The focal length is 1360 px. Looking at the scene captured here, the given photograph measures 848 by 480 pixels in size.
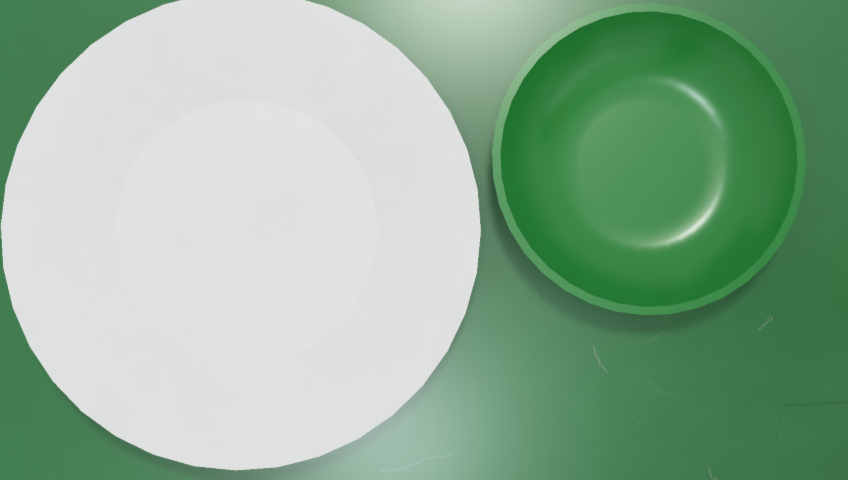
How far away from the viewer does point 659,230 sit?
19.75 inches

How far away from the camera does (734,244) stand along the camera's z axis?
1.620 feet

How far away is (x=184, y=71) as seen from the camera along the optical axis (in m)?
0.499

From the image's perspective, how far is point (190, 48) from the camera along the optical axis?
1.631 feet

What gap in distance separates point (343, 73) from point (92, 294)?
12.2 cm

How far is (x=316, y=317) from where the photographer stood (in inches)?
19.69

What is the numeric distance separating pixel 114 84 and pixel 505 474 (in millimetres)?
202

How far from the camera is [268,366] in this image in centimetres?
49.8

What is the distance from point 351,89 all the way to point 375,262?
0.064 metres

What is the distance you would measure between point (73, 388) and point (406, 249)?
0.424ft

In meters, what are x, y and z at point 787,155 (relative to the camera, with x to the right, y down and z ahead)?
(0.131, -0.030, 0.489)

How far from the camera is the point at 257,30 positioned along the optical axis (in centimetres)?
49.6

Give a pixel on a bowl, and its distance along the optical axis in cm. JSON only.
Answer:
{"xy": [648, 159], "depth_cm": 50.3}

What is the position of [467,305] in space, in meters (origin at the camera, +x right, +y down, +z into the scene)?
(0.016, 0.023, 0.487)

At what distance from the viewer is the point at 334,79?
1.634ft
